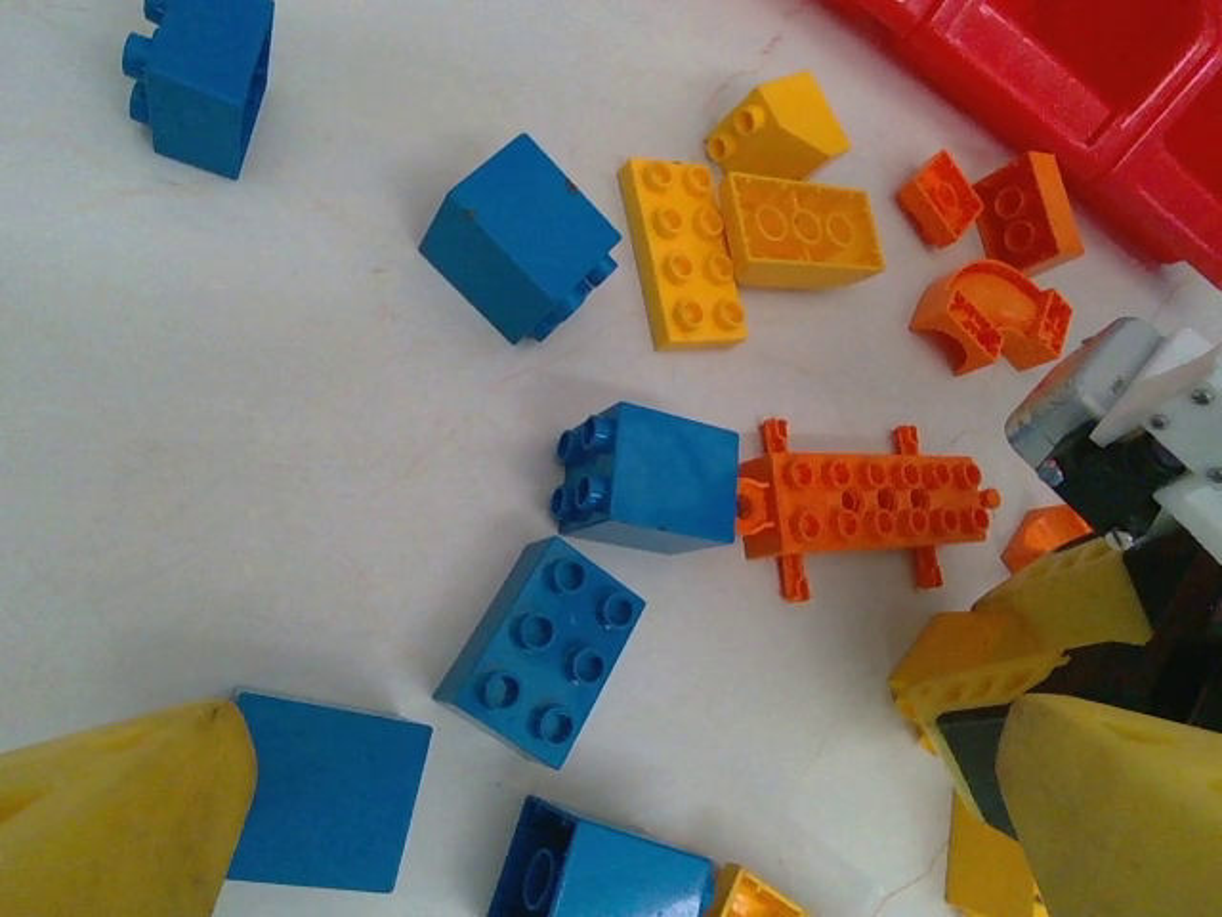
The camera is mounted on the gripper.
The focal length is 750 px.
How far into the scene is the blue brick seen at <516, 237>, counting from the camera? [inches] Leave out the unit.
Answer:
7.5
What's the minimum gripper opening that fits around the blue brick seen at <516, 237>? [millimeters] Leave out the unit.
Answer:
42
